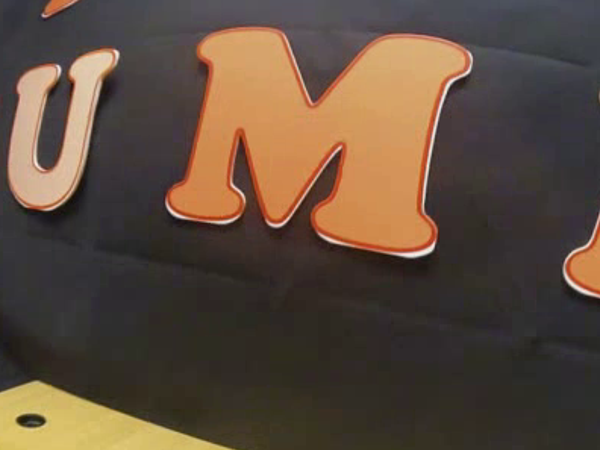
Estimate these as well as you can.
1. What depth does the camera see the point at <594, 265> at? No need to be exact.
0.49 metres
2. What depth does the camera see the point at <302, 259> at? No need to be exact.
0.60 metres
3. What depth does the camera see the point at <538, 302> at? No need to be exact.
0.51 metres
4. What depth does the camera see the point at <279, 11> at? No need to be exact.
0.64 metres
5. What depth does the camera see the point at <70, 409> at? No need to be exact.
0.73 metres
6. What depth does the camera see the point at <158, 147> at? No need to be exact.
0.68 metres
